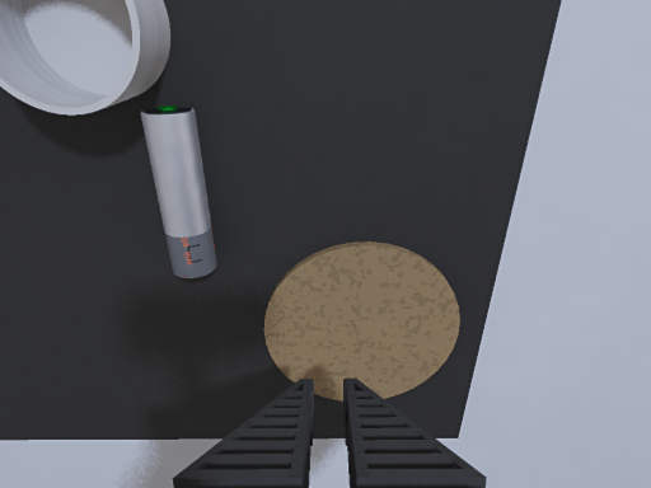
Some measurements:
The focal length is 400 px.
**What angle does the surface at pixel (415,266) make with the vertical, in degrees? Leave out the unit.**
89

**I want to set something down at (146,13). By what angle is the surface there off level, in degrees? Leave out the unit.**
89

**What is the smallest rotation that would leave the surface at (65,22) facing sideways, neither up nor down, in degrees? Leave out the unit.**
90

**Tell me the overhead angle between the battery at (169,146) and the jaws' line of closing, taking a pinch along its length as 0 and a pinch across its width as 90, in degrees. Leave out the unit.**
90

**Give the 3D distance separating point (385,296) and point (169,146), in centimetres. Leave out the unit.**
11.1

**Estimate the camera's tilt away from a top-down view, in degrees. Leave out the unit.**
27

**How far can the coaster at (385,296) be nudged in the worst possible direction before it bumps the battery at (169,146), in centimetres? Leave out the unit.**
2.9

